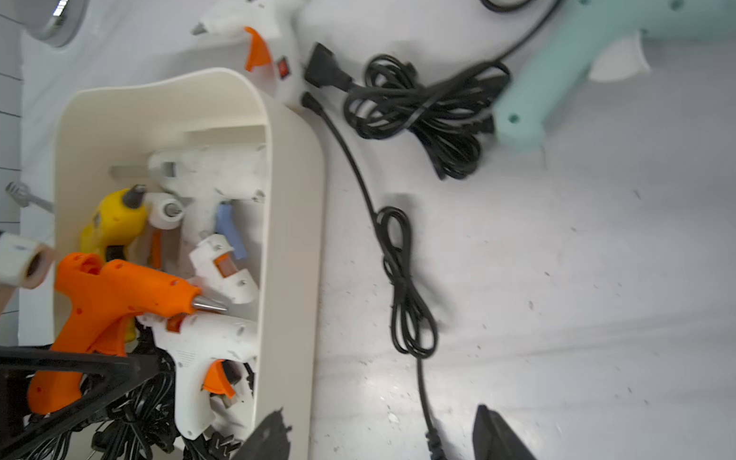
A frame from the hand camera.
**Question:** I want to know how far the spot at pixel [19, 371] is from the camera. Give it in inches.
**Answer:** 7.3

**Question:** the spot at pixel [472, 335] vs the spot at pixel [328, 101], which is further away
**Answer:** spot at pixel [328, 101]

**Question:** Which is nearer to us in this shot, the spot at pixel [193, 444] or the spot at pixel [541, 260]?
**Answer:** spot at pixel [541, 260]

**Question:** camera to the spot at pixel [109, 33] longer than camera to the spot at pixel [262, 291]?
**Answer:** Yes.

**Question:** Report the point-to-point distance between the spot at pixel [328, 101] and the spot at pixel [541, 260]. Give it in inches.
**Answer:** 7.6

